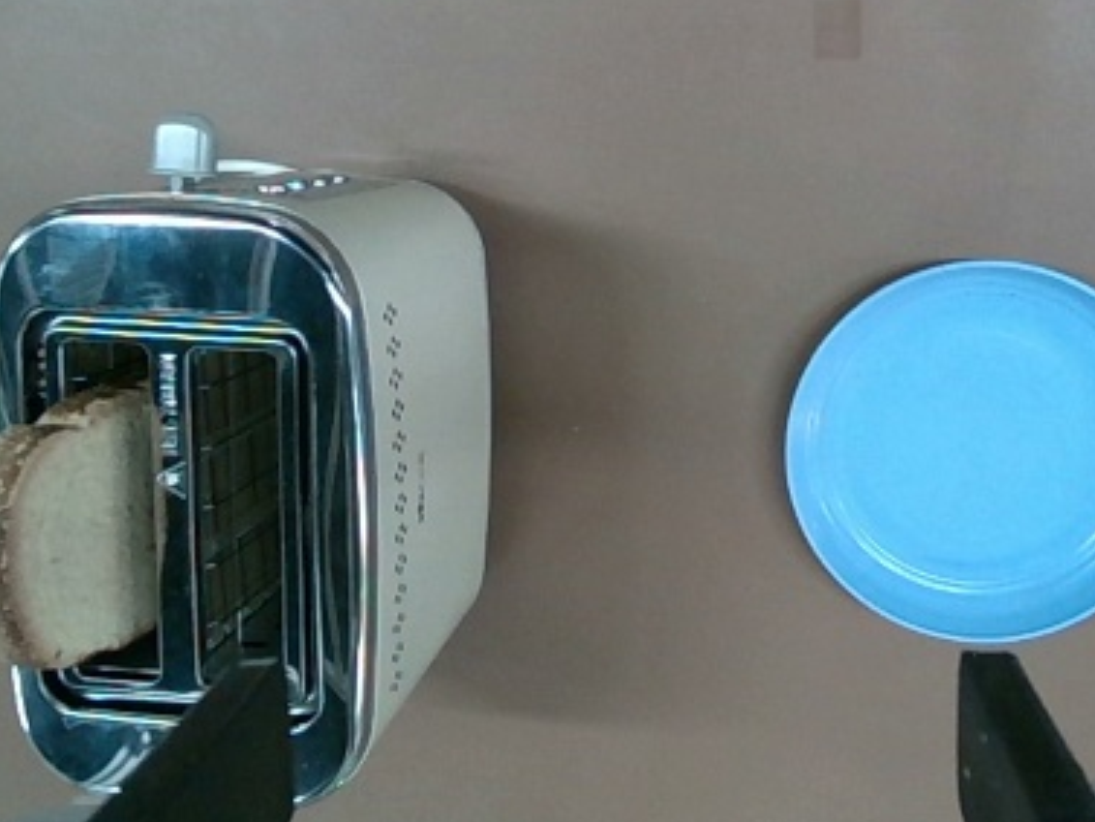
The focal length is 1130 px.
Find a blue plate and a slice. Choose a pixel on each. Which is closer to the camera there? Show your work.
Blue plate: pixel (988, 413), depth: about 57.9 cm
Slice: pixel (65, 506), depth: about 41.8 cm
Compare the depths: 41.8 < 57.9
Answer: slice
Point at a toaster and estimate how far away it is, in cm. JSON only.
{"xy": [297, 312], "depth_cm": 42.2}
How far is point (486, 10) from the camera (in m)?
0.583
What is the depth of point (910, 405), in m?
0.582
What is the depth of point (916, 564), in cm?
59.2
